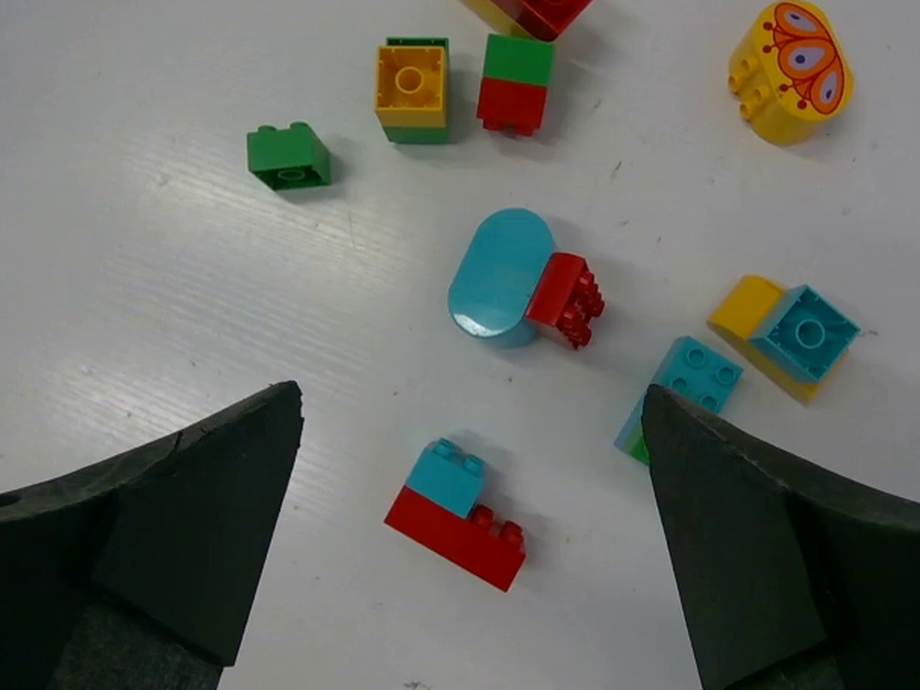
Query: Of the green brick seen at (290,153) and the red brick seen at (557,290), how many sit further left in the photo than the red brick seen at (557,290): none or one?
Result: One
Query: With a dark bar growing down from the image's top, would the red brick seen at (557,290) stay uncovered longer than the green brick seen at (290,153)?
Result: Yes
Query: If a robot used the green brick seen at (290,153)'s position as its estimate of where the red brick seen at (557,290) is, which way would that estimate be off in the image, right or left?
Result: Left
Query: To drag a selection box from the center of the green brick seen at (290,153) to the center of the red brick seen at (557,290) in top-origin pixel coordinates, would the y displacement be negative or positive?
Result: Positive
